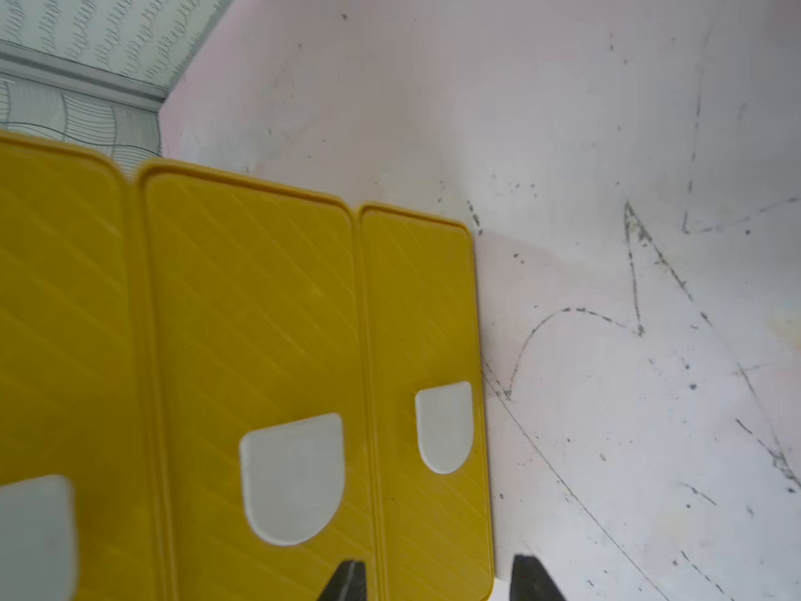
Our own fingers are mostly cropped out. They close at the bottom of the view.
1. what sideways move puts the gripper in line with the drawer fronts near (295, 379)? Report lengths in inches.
Left: 1.9 in.
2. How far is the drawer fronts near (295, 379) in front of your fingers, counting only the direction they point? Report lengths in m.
0.061 m.
